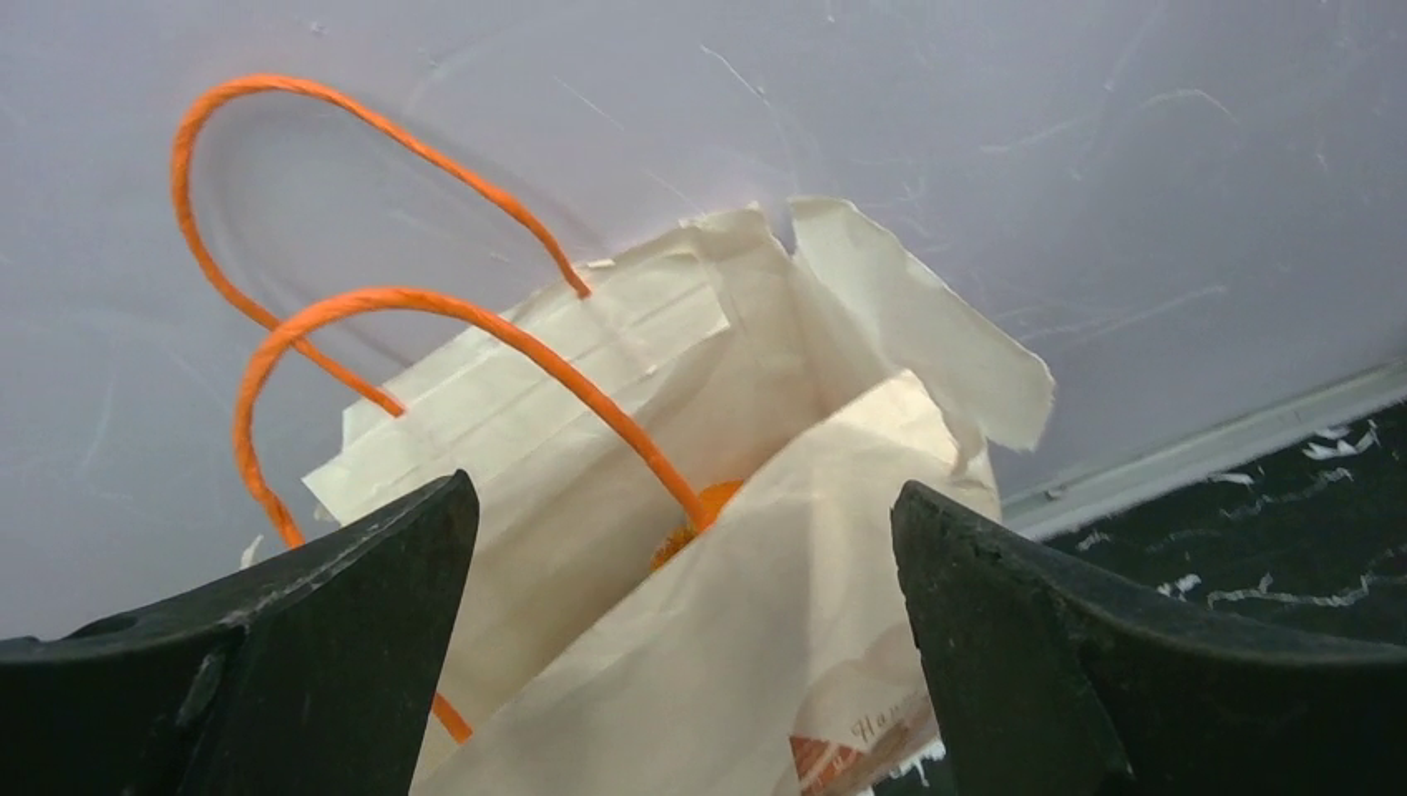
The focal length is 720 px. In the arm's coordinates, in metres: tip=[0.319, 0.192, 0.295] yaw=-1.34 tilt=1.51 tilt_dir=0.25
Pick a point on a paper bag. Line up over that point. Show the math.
Paper bag: at (735, 335)
Spot straight below the gripper: (722, 561)
Gap right in the picture ≈ -0.004 m
Gap up in the picture ≈ 0.111 m
Picture right, in the arm's axes = (cos(yaw), sin(yaw)) = (cos(-1.34), sin(-1.34)) = (0.229, -0.973)
Picture up, in the arm's axes = (-sin(yaw), cos(yaw)) = (0.973, 0.229)
Move = gap right × picture right + gap up × picture up = -0.004 × (0.229, -0.973) + 0.111 × (0.973, 0.229) = (0.107, 0.029) m
Target = tip + move = (0.319, 0.192) + (0.107, 0.029) = (0.426, 0.221) m
Distance to move = √(0.107² + 0.029²) = 0.111 m
Already lined up (within 0.02 m)? 0.111 ≥ 0.02, so no
